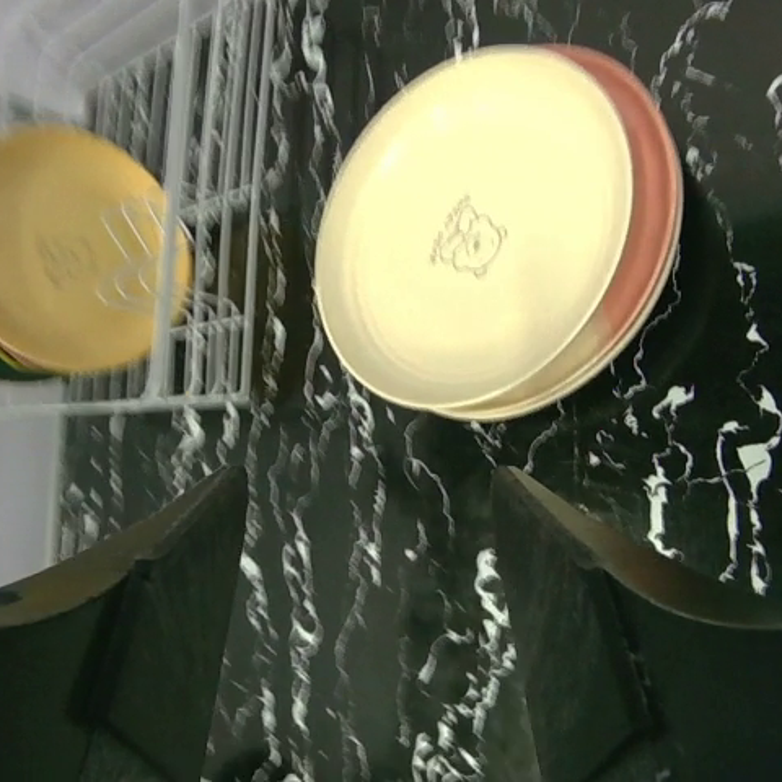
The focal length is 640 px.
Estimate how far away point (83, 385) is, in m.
0.70
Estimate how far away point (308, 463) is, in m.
0.48
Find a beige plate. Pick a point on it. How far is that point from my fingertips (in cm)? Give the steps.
Where the fingertips would meet: at (367, 481), depth ≈ 14.9 cm
Beige plate: at (474, 224), depth ≈ 36.2 cm
Forward = object depth - fingertip depth = 36.2 - 14.9 = 21.3 cm
Right of the fingertips ≈ 5.9 cm
Down from the fingertips ≈ -11.8 cm
Distance = √(forward² + right² + down²) = √(21.3² + 5.9² + (-11.8)²) = 25.1 cm
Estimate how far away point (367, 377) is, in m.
0.37
